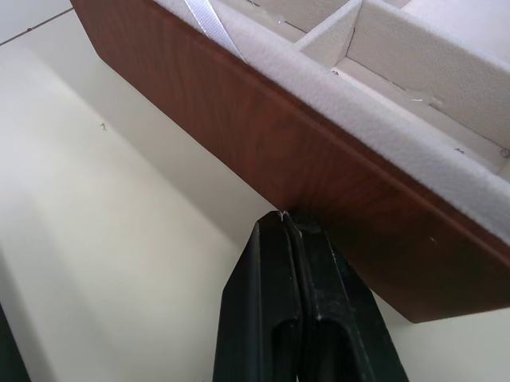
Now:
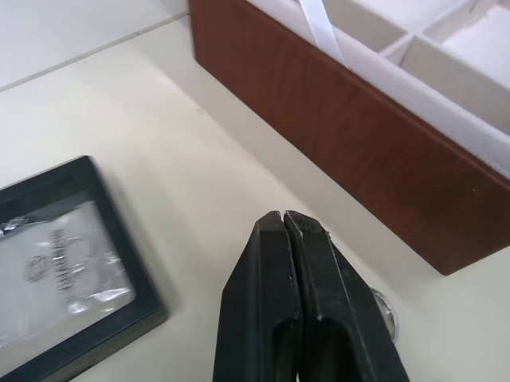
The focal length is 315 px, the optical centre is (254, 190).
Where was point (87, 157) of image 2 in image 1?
out of view
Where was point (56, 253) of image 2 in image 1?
out of view
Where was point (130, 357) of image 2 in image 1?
out of view
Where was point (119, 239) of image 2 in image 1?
out of view
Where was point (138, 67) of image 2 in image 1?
[29, 70]
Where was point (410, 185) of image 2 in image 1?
[351, 220]
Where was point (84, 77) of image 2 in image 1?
out of view
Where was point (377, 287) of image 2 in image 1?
hidden
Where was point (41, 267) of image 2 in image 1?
out of view
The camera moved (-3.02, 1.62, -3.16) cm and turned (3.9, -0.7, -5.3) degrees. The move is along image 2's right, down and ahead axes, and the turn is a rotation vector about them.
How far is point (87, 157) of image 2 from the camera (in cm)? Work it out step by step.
In image 1: out of view, so can't triangulate
Estimated depth ≈ 12.2 cm
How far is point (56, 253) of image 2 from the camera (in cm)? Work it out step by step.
In image 1: out of view, so can't triangulate
Estimated depth ≈ 11.1 cm
